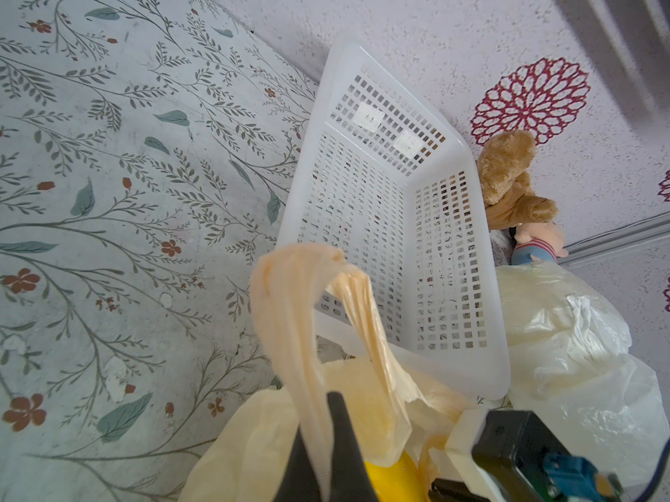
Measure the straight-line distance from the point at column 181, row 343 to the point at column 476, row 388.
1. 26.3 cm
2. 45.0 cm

1.

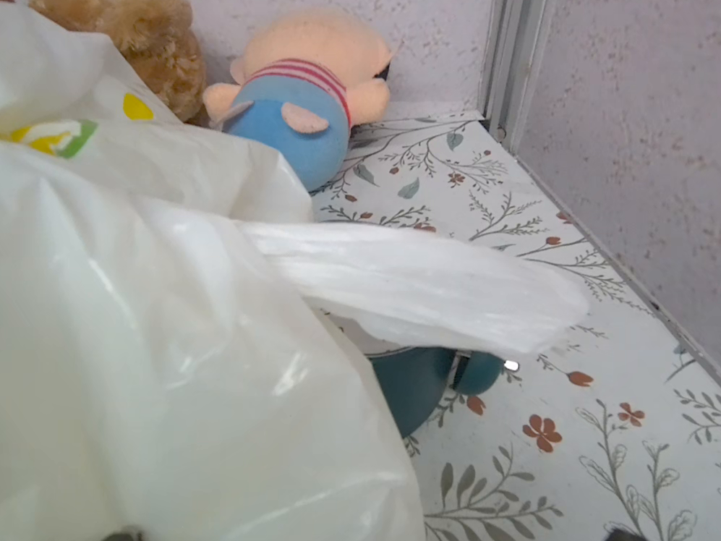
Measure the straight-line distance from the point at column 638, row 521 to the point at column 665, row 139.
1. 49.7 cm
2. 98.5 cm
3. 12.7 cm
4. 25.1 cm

4.

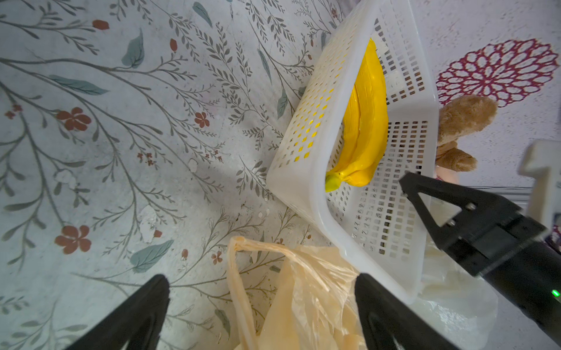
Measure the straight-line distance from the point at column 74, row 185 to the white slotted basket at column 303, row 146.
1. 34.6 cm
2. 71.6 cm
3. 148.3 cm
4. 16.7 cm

4.

